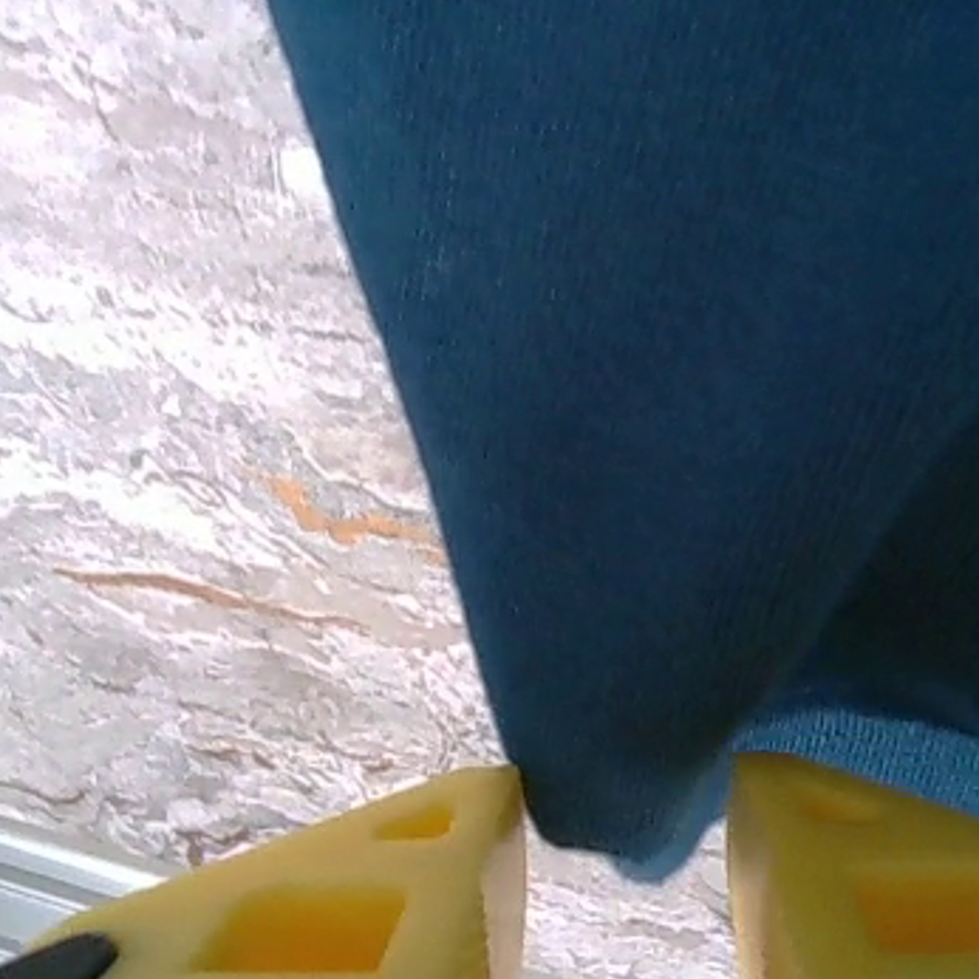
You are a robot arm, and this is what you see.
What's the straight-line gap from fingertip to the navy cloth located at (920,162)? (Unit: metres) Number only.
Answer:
0.058
